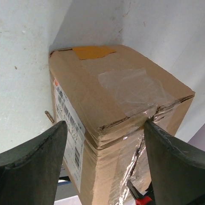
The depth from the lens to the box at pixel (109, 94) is fourteen centimetres.
